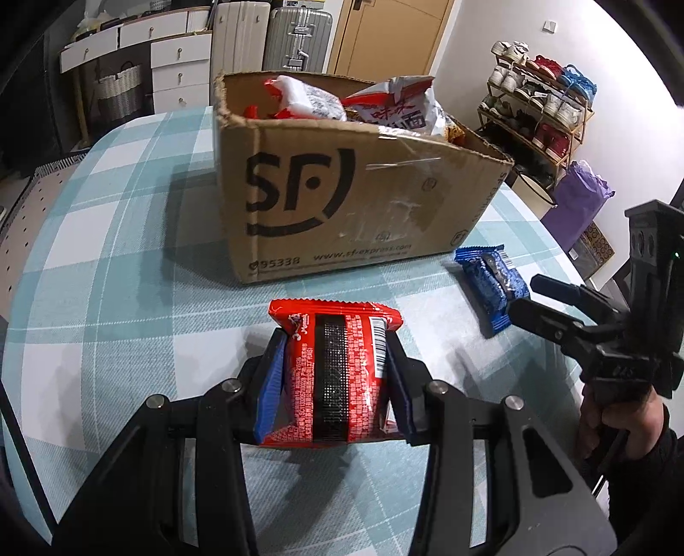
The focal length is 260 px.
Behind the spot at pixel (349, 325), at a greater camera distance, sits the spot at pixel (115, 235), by 7cm.
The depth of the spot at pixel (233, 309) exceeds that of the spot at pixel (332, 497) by 6cm.
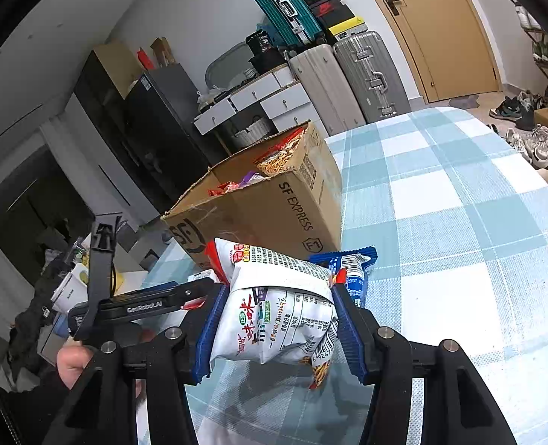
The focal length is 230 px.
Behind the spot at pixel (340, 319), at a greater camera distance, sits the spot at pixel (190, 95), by 208cm.
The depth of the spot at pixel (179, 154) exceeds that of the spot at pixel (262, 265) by 223cm.
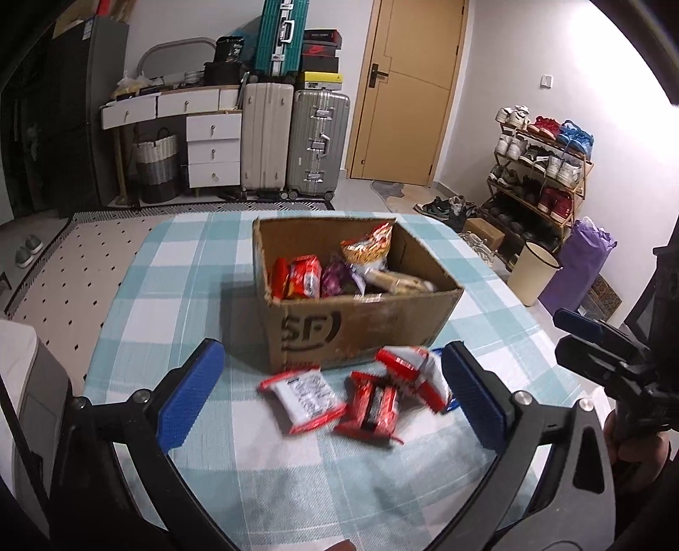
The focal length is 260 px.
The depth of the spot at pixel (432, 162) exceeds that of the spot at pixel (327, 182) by 92cm.
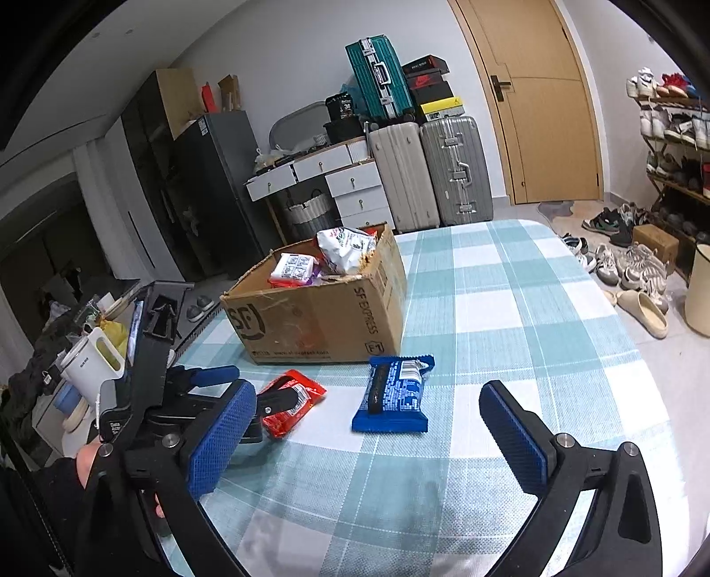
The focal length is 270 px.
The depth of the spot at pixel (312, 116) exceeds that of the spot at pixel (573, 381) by 172cm.
